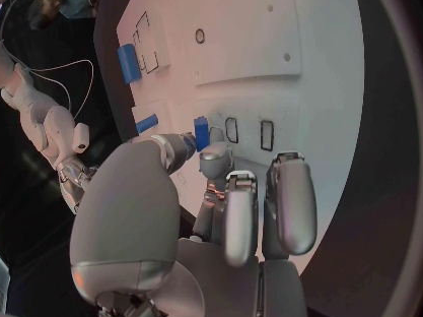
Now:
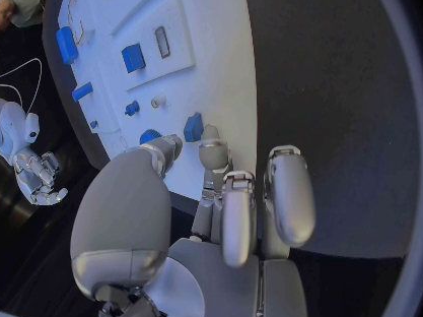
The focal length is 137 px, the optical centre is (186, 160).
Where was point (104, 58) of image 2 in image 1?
[179, 101]
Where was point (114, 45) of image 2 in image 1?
[196, 95]
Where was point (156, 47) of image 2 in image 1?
[256, 134]
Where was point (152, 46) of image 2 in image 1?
[251, 130]
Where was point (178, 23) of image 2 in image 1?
[287, 127]
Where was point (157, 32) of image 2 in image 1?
[262, 121]
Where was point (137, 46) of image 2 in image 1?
[233, 121]
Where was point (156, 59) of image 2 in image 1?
[252, 144]
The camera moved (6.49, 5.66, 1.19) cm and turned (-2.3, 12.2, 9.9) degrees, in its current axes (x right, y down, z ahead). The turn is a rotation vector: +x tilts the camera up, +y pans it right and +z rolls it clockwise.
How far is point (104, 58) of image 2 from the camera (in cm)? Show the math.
In image 1: (179, 101)
Lens distortion: too large to triangulate
Depth ≈ 16.9 cm
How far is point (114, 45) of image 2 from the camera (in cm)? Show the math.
In image 1: (196, 95)
Lens distortion: too large to triangulate
Depth ≈ 14.8 cm
